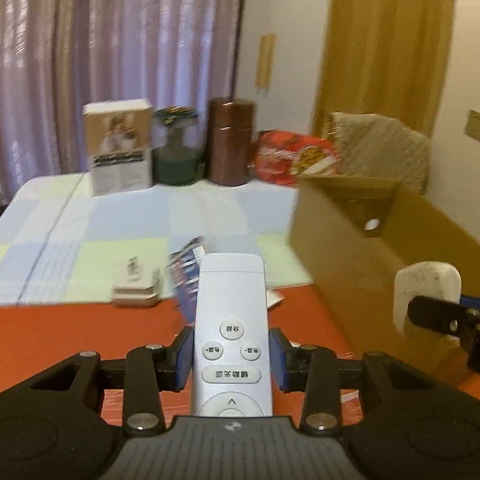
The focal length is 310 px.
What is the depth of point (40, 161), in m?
1.315
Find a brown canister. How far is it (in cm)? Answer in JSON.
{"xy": [230, 120], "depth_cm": 60.6}
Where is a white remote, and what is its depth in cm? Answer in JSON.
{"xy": [232, 384], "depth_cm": 12.9}
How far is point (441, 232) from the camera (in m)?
0.414
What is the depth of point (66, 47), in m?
0.969
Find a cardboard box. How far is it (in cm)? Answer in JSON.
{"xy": [353, 264], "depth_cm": 33.7}
